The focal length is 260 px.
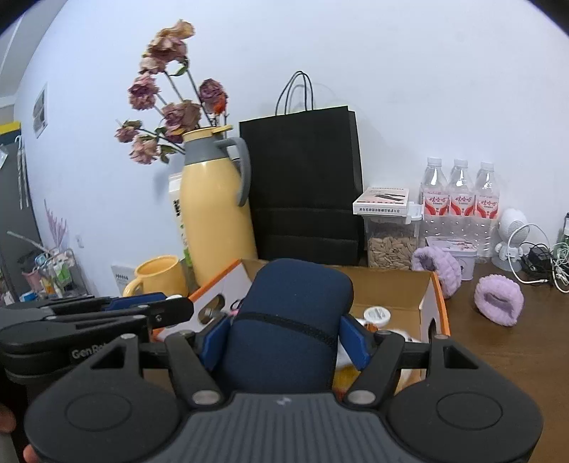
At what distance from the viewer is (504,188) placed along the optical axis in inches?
17.13

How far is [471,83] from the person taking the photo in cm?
37.3

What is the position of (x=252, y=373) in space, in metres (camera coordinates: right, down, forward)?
(-0.015, 0.052, 0.111)

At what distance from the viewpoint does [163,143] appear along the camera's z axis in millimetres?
596

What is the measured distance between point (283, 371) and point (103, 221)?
134.5 centimetres

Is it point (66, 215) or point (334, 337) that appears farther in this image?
point (66, 215)

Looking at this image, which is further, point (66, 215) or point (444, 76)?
point (66, 215)

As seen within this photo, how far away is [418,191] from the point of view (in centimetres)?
53.5

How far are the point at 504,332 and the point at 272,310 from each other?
38.2cm

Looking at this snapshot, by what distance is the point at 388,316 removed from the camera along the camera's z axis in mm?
365

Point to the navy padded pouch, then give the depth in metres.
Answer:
(287, 321), 0.125 metres

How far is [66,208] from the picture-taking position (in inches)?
48.99

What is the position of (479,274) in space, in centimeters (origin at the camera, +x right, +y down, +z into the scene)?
(40.9, 3.6, 44.7)

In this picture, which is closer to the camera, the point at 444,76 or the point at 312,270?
the point at 312,270

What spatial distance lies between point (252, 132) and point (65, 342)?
552 mm

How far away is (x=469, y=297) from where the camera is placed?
0.385 m

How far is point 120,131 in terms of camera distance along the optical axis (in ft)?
1.830

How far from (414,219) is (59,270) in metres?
1.830

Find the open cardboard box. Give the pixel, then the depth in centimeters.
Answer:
(392, 285), 38.1 centimeters
